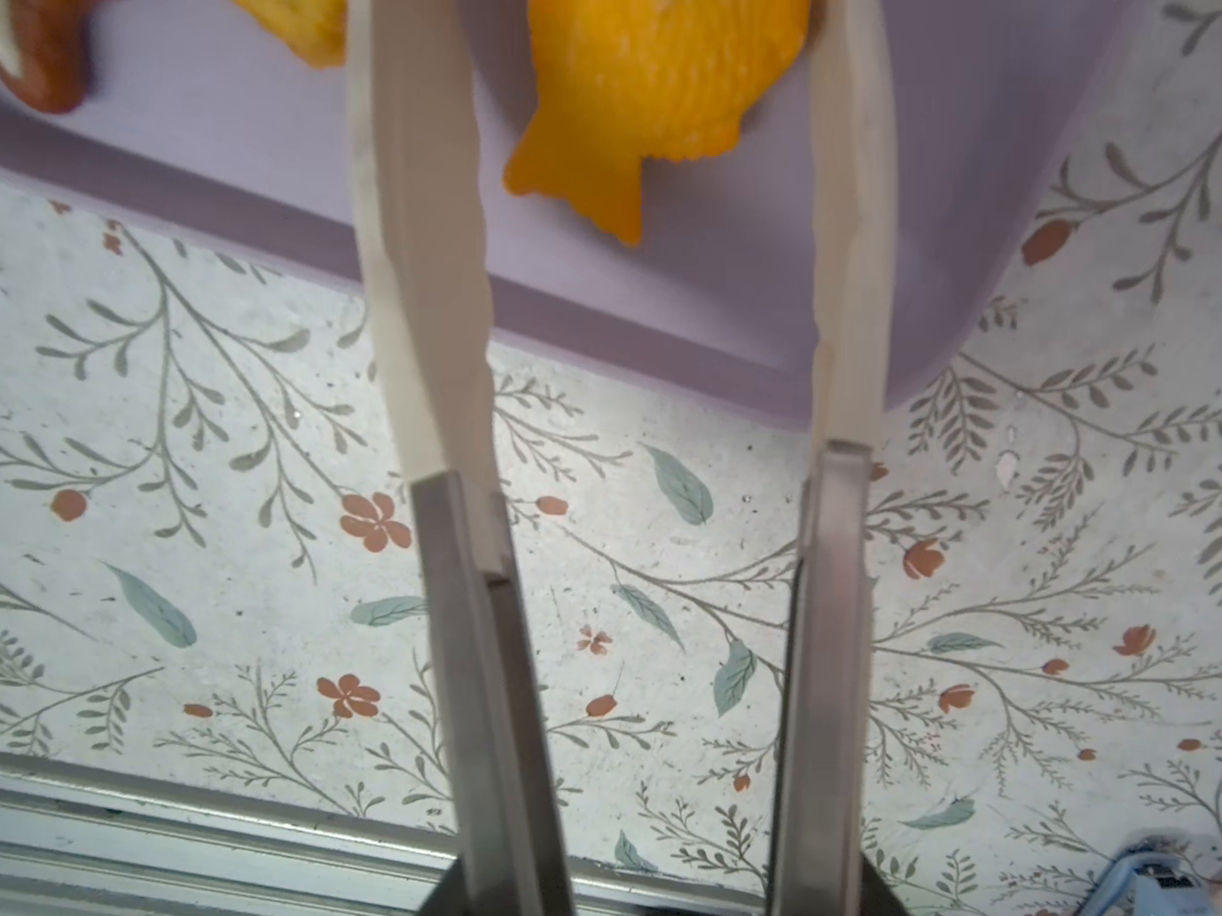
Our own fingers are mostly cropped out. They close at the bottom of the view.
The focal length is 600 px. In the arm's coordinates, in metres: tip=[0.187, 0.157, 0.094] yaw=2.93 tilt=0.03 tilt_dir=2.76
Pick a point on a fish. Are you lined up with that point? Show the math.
Fish: at (654, 75)
Spot straight below the gripper: (658, 565)
Error right in the picture ~ 0.000 m
Error up in the picture ~ 0.105 m
Picture right, in the arm's axes = (cos(yaw), sin(yaw)) = (cos(2.93), sin(2.93)) = (-0.978, 0.210)
Picture up, in the arm's axes = (-sin(yaw), cos(yaw)) = (-0.210, -0.978)
Move = error right * picture right + error up * picture up = 0.000 * (-0.978, 0.210) + 0.105 * (-0.210, -0.978) = (-0.022, -0.103) m
Goal = tip + move = (0.187, 0.157) + (-0.022, -0.103) = (0.165, 0.054) m
Length of the move = sqrt((-0.022)**2 + (-0.103)**2) = 0.105 m
Lined up (within 0.02 m)? 0.105 >= 0.02, so no
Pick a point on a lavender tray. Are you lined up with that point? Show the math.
Lavender tray: at (199, 145)
Spot straight below the gripper: (658, 565)
Error right in the picture ~ -0.091 m
Error up in the picture ~ 0.097 m
Picture right, in the arm's axes = (cos(yaw), sin(yaw)) = (cos(2.93), sin(2.93)) = (-0.978, 0.210)
Picture up, in the arm's axes = (-sin(yaw), cos(yaw)) = (-0.210, -0.978)
Move = error right * picture right + error up * picture up = -0.091 * (-0.978, 0.210) + 0.097 * (-0.210, -0.978) = (0.069, -0.114) m
Goal = tip + move = (0.187, 0.157) + (0.069, -0.114) = (0.256, 0.043) m
Length of the move = sqrt(0.069**2 + (-0.114)**2) = 0.133 m
Lined up (within 0.02 m)? 0.133 >= 0.02, so no
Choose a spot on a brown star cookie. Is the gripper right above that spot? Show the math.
Brown star cookie: at (27, 35)
Spot straight below the gripper: (658, 565)
Error right in the picture ~ -0.107 m
Error up in the picture ~ 0.111 m
Picture right, in the arm's axes = (cos(yaw), sin(yaw)) = (cos(2.93), sin(2.93)) = (-0.978, 0.210)
Picture up, in the arm's axes = (-sin(yaw), cos(yaw)) = (-0.210, -0.978)
Move = error right * picture right + error up * picture up = -0.107 * (-0.978, 0.210) + 0.111 * (-0.210, -0.978) = (0.081, -0.131) m
Goal = tip + move = (0.187, 0.157) + (0.081, -0.131) = (0.268, 0.026) m
Length of the move = sqrt(0.081**2 + (-0.131)**2) = 0.154 m
Lined up (within 0.02 m)? 0.154 >= 0.02, so no
